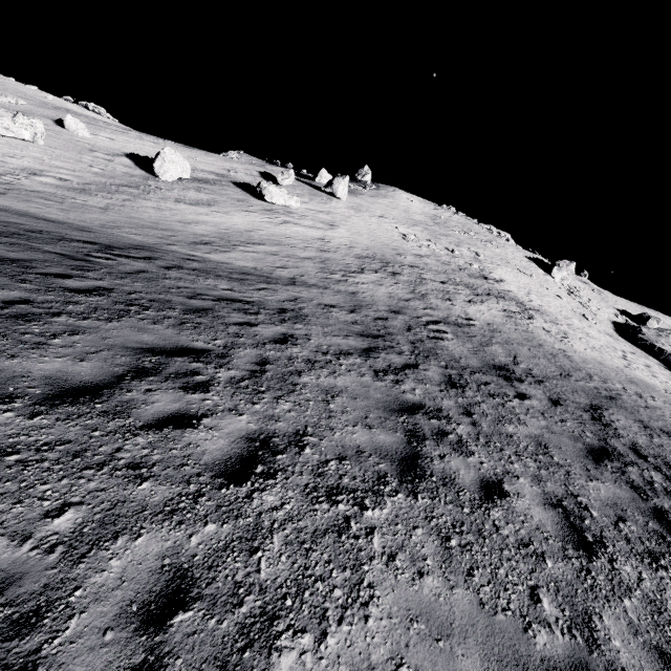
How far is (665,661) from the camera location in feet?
9.40

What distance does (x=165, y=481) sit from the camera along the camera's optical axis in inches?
121

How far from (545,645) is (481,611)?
1.67 ft

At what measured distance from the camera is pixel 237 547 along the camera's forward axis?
269 cm

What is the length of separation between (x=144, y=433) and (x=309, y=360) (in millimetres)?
3673

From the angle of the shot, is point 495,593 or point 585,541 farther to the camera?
point 585,541

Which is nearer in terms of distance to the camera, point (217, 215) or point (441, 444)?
point (441, 444)

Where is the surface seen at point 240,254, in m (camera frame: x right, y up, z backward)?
(-4.41, 3.77, -15.59)

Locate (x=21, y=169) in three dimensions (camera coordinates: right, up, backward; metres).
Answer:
(-16.70, 8.84, -17.84)

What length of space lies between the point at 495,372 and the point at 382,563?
8.35 metres

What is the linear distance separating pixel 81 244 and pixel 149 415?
9.44 m

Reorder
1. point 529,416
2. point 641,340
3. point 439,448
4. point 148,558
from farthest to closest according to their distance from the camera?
point 641,340 > point 529,416 > point 439,448 > point 148,558

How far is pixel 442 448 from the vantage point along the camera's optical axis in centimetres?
514

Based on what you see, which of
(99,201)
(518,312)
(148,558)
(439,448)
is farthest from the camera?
(518,312)

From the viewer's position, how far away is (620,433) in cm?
813

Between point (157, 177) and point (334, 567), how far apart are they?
92.1ft

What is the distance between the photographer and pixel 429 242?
36188 millimetres

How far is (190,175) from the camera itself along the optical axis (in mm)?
27359

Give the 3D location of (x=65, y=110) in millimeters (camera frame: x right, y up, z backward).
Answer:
(-26479, 22057, -32906)

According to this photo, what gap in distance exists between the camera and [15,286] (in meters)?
6.11

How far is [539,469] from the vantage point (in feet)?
17.7

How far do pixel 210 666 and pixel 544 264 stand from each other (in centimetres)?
6016
